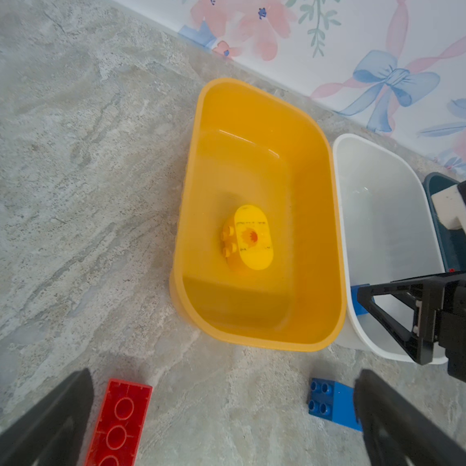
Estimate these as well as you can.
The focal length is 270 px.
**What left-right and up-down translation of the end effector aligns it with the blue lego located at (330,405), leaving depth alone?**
I'd say 102 mm right and 163 mm down.

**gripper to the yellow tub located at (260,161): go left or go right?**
Right for the yellow tub located at (260,161).

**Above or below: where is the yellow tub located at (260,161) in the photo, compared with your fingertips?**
The yellow tub located at (260,161) appears above the fingertips in the photo.

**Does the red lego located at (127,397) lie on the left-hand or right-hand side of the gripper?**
Left, that's it.

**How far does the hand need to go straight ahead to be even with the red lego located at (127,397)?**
66 mm ahead.

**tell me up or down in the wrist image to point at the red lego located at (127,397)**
In the picture, down.

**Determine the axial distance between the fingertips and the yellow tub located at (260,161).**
287 mm ahead.

